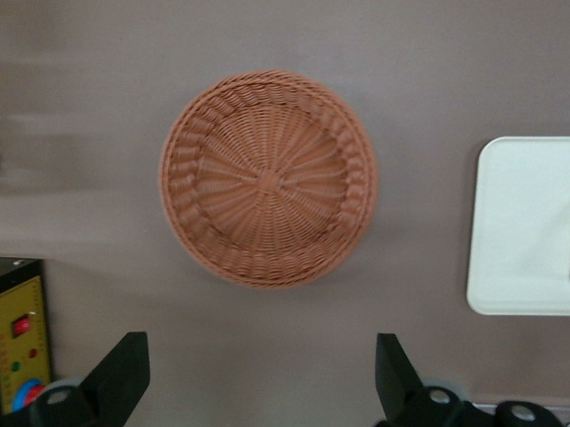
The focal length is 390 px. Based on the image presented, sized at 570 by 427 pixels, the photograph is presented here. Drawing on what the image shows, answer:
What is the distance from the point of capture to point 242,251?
0.576 meters

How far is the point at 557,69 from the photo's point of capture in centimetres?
51.7

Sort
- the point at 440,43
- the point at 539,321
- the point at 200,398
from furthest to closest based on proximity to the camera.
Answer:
the point at 200,398 > the point at 539,321 > the point at 440,43

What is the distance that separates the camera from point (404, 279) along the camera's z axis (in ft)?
1.929

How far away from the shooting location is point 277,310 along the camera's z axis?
0.613 meters

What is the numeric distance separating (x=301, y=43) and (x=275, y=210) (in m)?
0.237

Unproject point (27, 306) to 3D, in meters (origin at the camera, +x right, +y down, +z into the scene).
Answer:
(-0.388, 0.141, 0.589)

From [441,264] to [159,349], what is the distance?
0.472 meters

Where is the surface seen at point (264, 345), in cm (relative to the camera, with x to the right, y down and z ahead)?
(-3.4, 21.4, 62.5)

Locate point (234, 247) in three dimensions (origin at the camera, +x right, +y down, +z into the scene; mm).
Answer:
(-75, 51, 578)

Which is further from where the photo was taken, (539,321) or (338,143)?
(539,321)

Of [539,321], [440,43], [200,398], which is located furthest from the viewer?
[200,398]

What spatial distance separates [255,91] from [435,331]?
453 mm

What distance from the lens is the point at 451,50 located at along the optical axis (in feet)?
1.716

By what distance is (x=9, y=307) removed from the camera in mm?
553

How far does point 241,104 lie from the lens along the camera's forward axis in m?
0.537

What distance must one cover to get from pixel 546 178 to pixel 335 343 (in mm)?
398

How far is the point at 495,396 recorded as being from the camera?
0.612 meters

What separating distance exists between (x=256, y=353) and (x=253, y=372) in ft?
0.115

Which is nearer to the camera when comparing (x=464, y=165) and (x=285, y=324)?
(x=464, y=165)

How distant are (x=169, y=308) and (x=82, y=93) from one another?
352 millimetres

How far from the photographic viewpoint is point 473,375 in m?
0.609

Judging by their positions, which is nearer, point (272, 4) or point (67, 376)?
point (272, 4)
